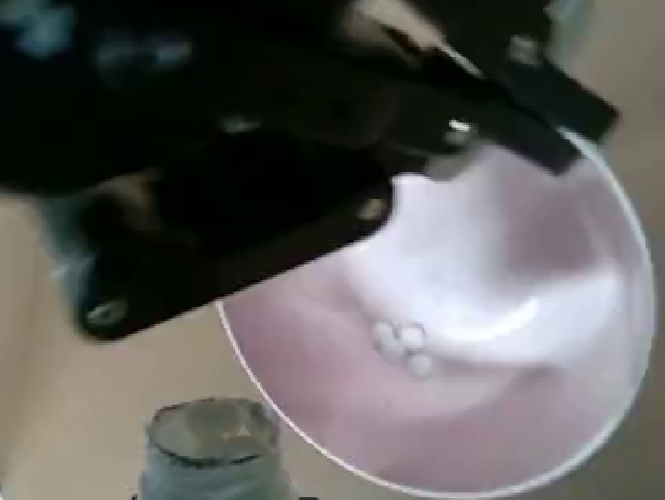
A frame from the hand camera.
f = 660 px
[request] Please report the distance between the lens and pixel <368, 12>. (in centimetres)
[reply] Somewhere near 30.7 cm.
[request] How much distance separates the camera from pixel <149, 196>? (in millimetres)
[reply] The camera is 105 mm from pixel <149, 196>.
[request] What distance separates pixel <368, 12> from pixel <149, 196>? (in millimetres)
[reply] Looks like 228 mm.
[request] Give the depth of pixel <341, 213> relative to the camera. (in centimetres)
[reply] Approximately 12.0 cm.
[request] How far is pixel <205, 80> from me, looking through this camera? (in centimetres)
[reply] Looks like 8.8 cm.
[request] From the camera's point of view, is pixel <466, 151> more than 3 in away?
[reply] Yes.
